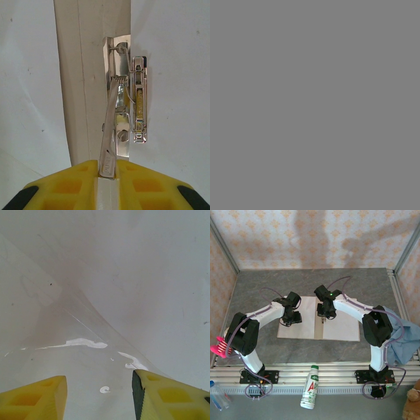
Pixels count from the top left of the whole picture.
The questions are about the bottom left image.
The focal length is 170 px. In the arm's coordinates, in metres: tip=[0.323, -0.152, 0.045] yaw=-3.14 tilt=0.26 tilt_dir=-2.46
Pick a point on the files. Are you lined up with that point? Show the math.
Files: pixel (77, 359)
Spot straight below the gripper: (90, 351)
Offset right in the image ≈ -0.010 m
Offset up in the image ≈ -0.006 m
Image right, in the arm's axes = (cos(yaw), sin(yaw)) = (cos(-3.14), sin(-3.14)) = (-1.000, -0.002)
Image up, in the arm's axes = (-sin(yaw), cos(yaw)) = (0.002, -1.000)
Move = offset right · image right + offset up · image up = -0.010 · (-1.000, -0.002) + (-0.006) · (0.002, -1.000) = (0.010, 0.006) m
Goal = tip + move = (0.323, -0.152) + (0.010, 0.006) = (0.333, -0.146) m
Length of the move = √(0.010² + 0.006²) = 0.012 m
Lined up (within 0.02 m)? 0.012 < 0.02, so yes
